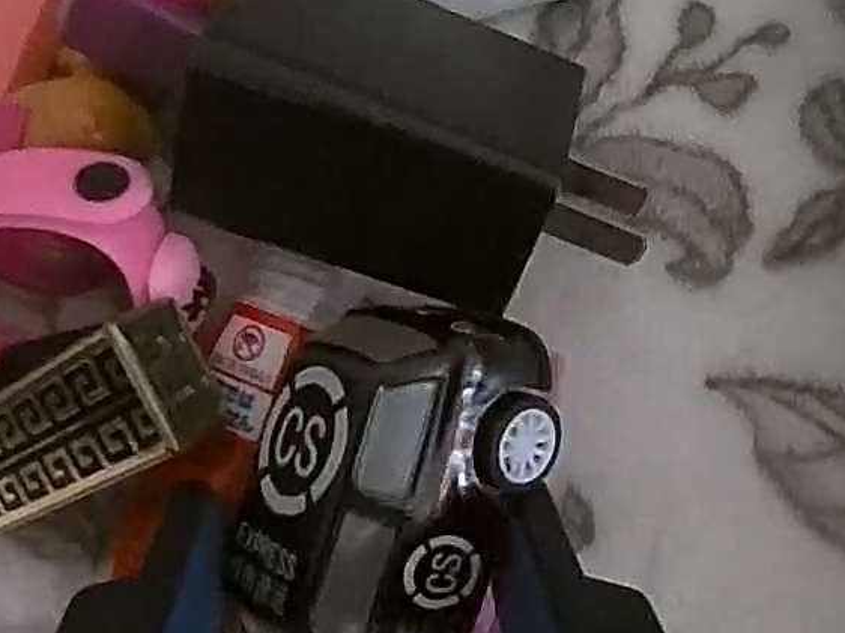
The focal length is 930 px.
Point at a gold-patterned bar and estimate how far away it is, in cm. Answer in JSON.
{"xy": [47, 460], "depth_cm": 13.4}
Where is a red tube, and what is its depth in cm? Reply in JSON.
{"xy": [250, 363], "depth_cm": 13.9}
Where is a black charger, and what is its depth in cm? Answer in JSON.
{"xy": [378, 152], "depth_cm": 11.7}
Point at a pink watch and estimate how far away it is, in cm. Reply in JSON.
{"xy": [24, 265], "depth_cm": 15.3}
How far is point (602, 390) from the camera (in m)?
0.139
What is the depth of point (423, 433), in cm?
11.0
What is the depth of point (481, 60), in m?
0.130
